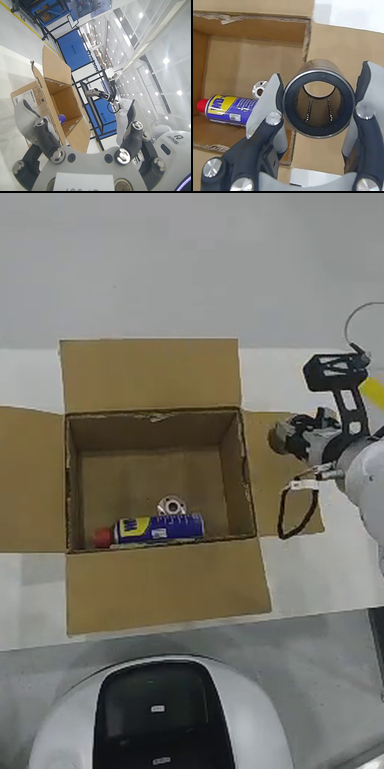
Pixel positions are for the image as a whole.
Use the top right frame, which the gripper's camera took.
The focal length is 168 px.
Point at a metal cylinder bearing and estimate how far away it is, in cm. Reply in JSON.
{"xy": [320, 102], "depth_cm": 14.0}
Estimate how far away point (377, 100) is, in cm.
9.3
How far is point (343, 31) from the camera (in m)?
0.250
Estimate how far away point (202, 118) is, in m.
0.411
